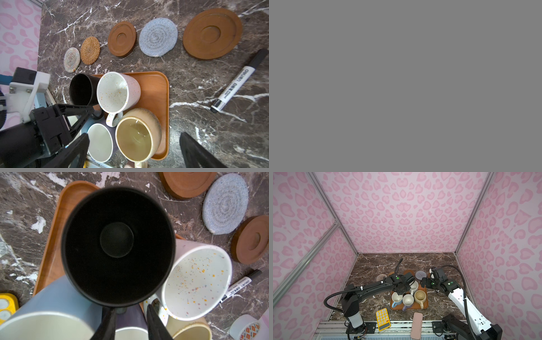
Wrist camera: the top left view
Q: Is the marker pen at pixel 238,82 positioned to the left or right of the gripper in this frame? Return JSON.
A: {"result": "right"}
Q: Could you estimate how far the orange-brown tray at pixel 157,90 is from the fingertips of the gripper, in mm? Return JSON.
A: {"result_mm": 186}
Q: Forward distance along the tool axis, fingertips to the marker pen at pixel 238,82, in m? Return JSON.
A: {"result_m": 0.110}
